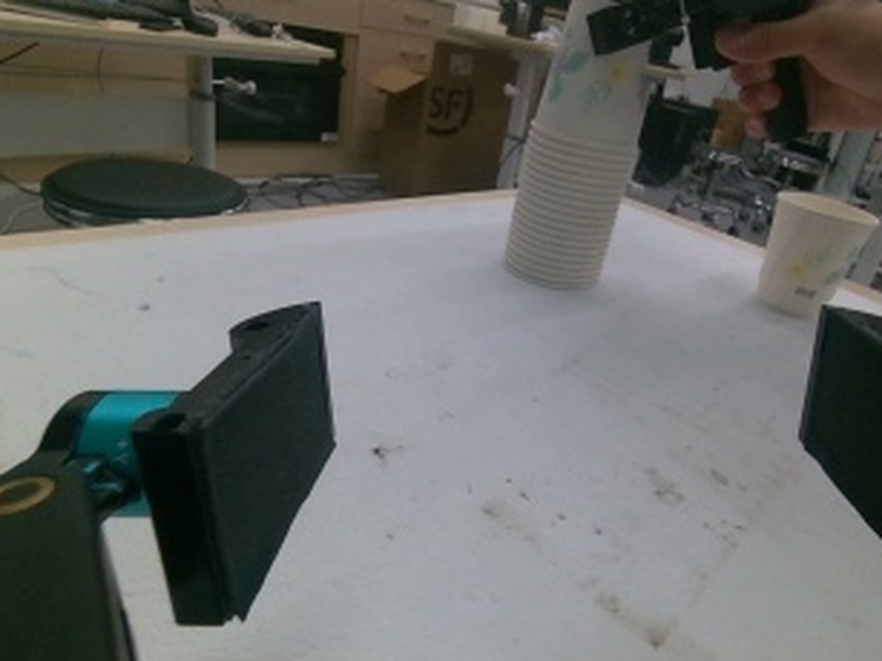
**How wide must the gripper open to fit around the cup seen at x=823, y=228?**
0.06 m

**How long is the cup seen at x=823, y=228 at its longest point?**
0.10 m

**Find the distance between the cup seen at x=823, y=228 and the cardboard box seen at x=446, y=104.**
2.40 m

